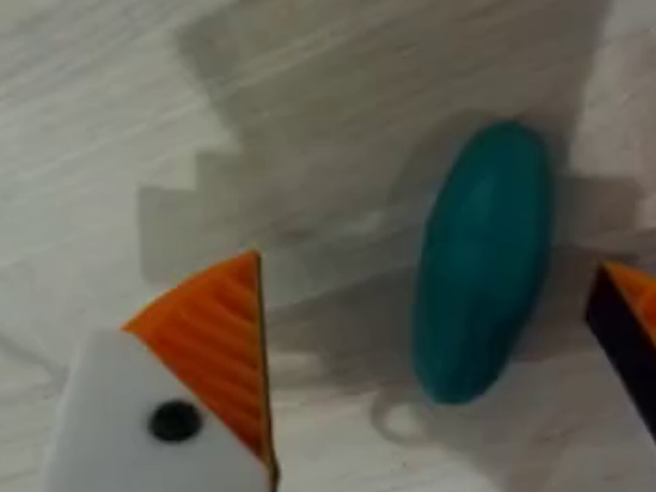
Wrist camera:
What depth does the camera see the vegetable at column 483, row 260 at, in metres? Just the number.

0.184

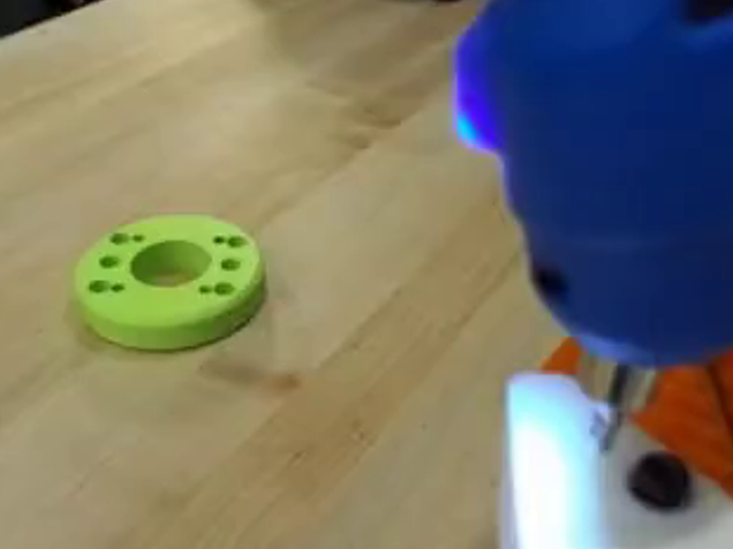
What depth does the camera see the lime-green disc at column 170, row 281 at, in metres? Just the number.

0.455

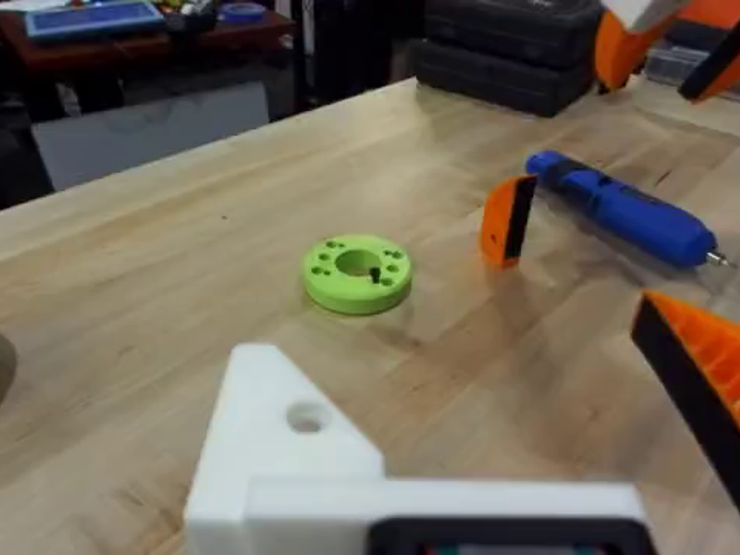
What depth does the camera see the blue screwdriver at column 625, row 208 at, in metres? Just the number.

0.512

